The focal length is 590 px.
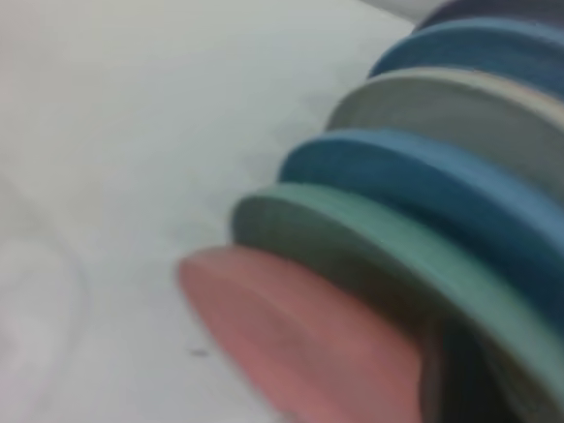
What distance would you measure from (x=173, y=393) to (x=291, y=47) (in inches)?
11.80

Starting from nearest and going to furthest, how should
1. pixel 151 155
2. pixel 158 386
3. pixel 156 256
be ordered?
pixel 158 386, pixel 156 256, pixel 151 155

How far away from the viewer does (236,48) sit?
0.52 m

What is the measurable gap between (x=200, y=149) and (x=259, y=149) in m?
0.05

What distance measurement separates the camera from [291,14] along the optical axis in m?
0.53

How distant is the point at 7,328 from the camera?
417mm

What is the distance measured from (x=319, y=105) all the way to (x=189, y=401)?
9.72 inches

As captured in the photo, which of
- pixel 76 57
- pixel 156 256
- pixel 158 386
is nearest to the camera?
pixel 158 386

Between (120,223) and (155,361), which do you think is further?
(120,223)

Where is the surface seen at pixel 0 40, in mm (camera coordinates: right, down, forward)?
(-261, -159, 553)

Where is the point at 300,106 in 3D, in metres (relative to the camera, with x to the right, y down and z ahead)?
(0.015, -0.085, 0.480)

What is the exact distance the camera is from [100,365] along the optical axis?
396mm

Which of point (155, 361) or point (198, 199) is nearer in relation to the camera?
point (155, 361)

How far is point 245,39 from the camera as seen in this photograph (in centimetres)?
52.1

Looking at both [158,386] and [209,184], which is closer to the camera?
[158,386]

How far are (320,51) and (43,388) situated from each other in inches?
13.27

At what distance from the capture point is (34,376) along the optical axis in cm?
39.9

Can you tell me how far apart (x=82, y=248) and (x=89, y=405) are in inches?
4.54

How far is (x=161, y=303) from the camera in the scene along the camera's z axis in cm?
41.2

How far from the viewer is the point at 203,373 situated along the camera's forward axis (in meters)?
0.39

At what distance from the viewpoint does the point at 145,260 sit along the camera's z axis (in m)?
0.43

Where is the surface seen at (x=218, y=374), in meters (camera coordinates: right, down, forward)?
(-0.041, 0.106, 0.384)

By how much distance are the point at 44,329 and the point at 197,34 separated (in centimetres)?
28.2
